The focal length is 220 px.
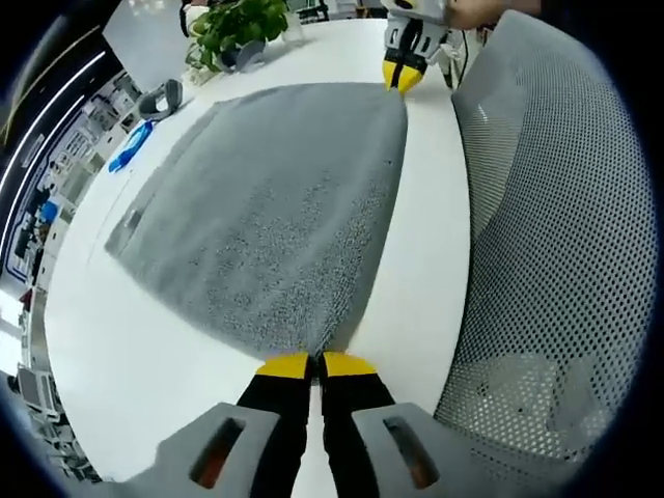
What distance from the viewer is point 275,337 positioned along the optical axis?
12.9cm

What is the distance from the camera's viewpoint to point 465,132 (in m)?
0.183

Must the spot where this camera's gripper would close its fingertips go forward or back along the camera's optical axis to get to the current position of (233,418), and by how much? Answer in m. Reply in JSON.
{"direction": "back", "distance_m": 0.077}

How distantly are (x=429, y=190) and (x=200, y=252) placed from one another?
0.656ft

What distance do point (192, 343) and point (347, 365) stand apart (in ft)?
0.426

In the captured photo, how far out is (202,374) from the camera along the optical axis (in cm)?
13.1

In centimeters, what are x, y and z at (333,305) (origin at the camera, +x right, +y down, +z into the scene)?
(0.6, 3.3, 13.1)

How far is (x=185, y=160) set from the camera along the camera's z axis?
252mm

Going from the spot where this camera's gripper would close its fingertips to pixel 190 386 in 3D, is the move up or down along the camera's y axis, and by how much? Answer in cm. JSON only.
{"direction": "down", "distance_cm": 5.7}

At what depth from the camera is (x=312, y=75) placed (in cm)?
30.6

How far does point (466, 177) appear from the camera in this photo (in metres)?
0.158

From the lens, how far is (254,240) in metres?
0.164

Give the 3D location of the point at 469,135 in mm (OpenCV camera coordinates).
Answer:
(160, -128, 176)

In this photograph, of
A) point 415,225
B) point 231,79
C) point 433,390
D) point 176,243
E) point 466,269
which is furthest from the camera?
point 231,79

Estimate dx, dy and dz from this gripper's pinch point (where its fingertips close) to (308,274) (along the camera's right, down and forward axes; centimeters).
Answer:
(-0.7, -3.6, 1.8)

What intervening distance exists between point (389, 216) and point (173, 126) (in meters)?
0.531

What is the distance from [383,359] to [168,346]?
176 mm

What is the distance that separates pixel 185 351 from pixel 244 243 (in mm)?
105

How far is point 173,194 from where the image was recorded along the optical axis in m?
0.220

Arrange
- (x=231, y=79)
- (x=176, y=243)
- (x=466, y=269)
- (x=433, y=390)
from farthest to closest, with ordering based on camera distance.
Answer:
(x=231, y=79), (x=176, y=243), (x=466, y=269), (x=433, y=390)

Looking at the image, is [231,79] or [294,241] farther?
[231,79]

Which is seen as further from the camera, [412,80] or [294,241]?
[412,80]

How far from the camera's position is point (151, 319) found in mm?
158

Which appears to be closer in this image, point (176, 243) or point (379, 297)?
point (379, 297)

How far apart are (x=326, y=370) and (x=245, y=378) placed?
0.076 m

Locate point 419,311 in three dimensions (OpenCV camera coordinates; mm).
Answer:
(60, 38, 126)

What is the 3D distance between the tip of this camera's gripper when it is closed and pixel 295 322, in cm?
1.8
